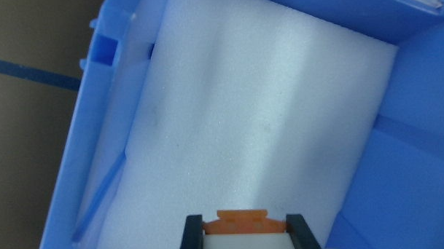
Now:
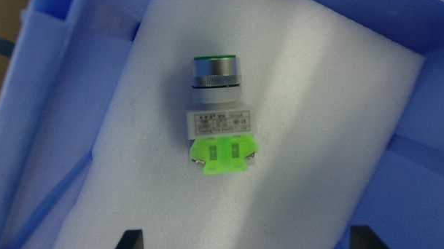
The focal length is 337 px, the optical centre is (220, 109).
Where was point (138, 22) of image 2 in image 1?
[153, 43]
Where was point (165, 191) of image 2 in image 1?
[188, 179]
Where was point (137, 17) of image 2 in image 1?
[152, 41]
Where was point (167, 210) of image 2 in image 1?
[190, 195]
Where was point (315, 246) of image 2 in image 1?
[319, 216]
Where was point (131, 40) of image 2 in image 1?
[148, 58]
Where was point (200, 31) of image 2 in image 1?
[204, 45]
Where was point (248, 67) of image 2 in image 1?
[247, 70]
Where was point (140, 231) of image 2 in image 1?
on the gripper
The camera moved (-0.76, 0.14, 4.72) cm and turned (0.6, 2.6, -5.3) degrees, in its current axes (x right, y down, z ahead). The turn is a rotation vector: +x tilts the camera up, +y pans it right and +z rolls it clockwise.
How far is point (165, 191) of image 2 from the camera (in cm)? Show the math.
Match in image 1: (188, 179)
Lens distortion: small
Corrected for the turn = (188, 179) rotated by (-0.6, -2.6, 5.3) degrees = (166, 179)
Parallax in y = 179 - 191 = -12 px
Pixels from centre = 179 - 109 = 70 px
Depth = (focal length * move down - pixels from centre * move ahead) / parallax = (337 * 0.14 - 70 * 4.72) / (-12) = (47.18 - 330.4) / (-12) = -283.22 / (-12) = 23.6 cm
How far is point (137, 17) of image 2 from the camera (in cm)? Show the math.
Match in image 1: (152, 41)
Lens distortion: small
Corrected for the turn = (152, 41) rotated by (-0.6, -2.6, 5.3) degrees = (143, 37)
Parallax in y = 37 - 17 = 20 px
Pixels from centre = 37 - 109 = -72 px
Depth = (focal length * move down - pixels from centre * move ahead) / parallax = (337 * 0.14 - (-72) * 4.72) / 20 = (47.18 - (-339.84)) / 20 = 387.02 / 20 = 19.4 cm
